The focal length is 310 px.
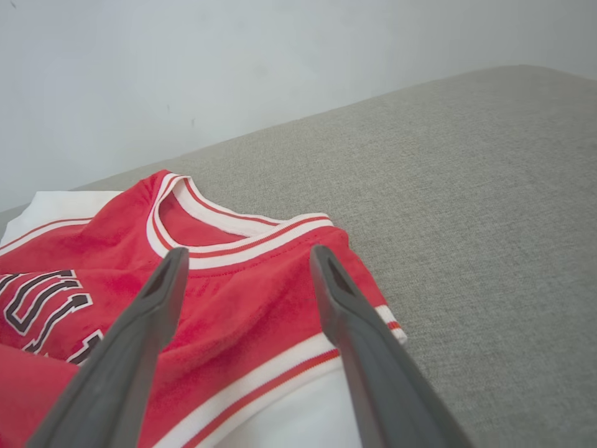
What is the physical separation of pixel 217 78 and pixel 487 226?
469 millimetres

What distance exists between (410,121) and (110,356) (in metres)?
0.312

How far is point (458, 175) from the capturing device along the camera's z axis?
221 mm

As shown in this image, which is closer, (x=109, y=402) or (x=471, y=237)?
(x=109, y=402)

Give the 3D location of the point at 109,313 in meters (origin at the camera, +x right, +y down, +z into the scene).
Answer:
(-0.109, 0.052, 0.160)

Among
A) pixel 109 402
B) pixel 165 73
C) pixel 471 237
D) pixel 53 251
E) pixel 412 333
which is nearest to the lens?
pixel 109 402

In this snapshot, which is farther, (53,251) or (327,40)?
(327,40)

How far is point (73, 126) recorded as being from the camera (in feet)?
1.660

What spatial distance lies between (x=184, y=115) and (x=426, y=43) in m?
0.412

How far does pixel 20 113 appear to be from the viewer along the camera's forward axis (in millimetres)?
482

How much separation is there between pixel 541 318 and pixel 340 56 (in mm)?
489

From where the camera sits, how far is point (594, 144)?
0.736ft

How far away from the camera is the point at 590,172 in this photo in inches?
7.95

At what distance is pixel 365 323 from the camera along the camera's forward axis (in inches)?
3.02

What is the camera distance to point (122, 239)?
22.7cm

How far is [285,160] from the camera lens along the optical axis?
29.2 cm

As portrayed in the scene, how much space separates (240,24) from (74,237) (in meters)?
0.408

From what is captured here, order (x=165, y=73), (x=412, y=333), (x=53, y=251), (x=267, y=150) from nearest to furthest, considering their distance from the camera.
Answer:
(x=412, y=333) → (x=53, y=251) → (x=267, y=150) → (x=165, y=73)

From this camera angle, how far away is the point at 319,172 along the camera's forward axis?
10.17 inches

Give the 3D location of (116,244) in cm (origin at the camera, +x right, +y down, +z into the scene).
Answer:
(-14.5, 1.6, 22.5)

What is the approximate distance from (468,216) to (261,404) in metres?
0.155

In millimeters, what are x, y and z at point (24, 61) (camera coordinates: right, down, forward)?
(-441, -267, 444)
